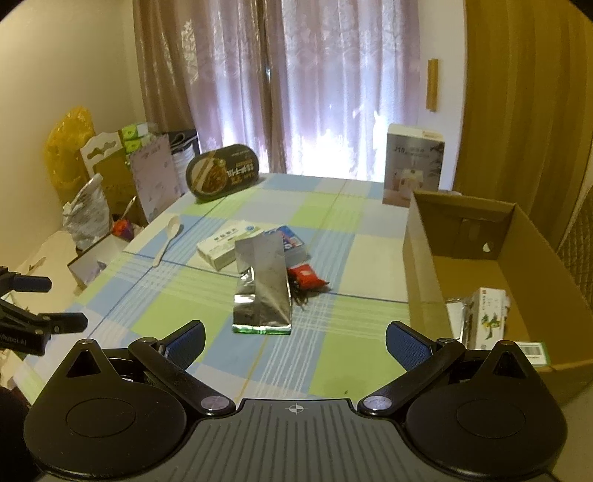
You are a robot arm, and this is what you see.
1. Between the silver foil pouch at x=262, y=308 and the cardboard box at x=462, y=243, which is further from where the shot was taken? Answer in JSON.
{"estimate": "cardboard box"}
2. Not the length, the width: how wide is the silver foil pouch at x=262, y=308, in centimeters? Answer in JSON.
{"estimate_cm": 7.5}
